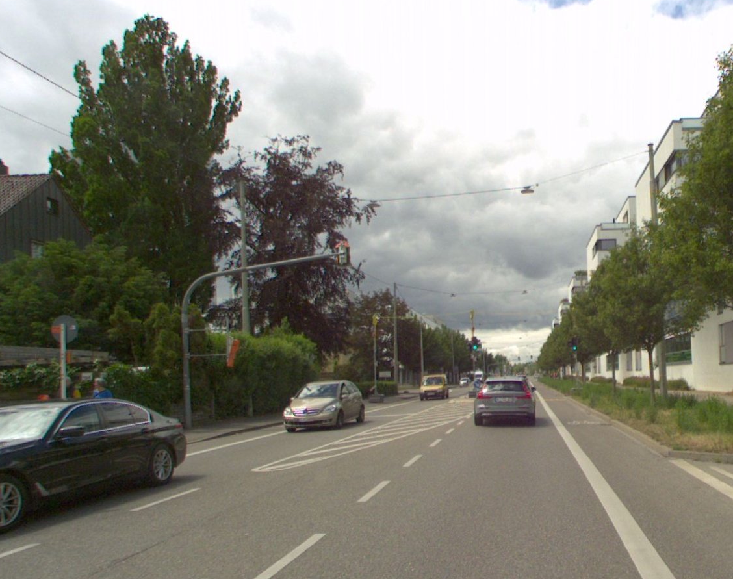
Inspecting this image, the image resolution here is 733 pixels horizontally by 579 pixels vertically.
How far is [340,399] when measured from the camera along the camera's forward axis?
71.2 ft

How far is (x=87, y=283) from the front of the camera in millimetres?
24104

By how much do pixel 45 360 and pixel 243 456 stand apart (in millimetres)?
9134

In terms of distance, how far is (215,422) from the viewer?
25.7 m

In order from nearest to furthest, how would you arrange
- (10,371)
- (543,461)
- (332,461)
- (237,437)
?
1. (543,461)
2. (332,461)
3. (237,437)
4. (10,371)

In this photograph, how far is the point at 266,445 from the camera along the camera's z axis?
16574 millimetres

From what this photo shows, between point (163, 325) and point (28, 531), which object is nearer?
point (28, 531)

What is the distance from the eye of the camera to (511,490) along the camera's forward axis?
7.86 metres

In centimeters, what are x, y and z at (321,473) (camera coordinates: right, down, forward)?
(-66, 297, 1047)

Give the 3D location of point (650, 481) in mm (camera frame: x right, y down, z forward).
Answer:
(3914, 2601, 7889)

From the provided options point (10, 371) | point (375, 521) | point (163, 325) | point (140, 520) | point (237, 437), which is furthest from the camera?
point (10, 371)

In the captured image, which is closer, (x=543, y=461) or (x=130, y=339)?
(x=543, y=461)

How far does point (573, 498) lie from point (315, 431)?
13.6m

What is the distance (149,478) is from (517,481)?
6.06 m

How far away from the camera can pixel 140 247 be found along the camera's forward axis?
4818 centimetres

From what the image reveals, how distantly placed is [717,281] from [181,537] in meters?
9.55

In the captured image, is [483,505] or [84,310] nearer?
[483,505]

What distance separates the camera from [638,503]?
648 centimetres

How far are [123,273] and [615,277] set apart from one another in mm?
18050

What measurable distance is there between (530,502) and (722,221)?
6.53 m

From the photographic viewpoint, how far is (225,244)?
47.0m

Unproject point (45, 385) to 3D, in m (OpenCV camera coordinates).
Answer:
(-8.77, 2.87, 20.52)

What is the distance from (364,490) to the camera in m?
8.47
